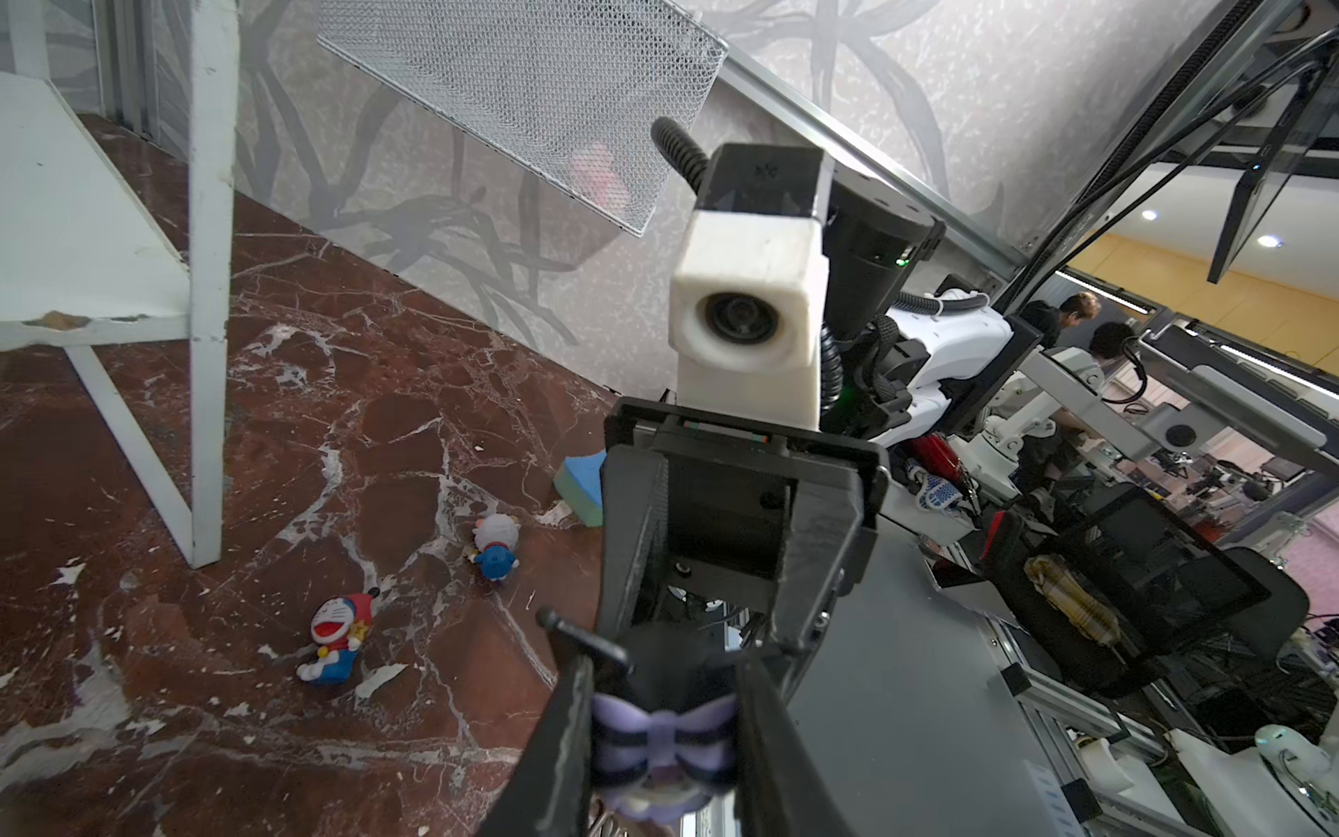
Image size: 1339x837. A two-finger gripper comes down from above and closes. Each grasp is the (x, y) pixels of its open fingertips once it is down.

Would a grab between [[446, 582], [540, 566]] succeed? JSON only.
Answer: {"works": true}

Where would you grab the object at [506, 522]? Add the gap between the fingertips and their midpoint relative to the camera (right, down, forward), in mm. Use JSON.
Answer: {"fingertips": [[458, 555], [525, 554]], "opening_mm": 50, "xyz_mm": [-134, 99, 361]}

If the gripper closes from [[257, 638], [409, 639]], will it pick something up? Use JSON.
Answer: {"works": true}

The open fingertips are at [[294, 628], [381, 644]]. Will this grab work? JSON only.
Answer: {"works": true}

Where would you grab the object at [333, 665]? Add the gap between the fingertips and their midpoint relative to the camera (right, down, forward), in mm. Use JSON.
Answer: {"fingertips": [[283, 640], [384, 650]], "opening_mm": 50, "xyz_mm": [-190, 123, 269]}

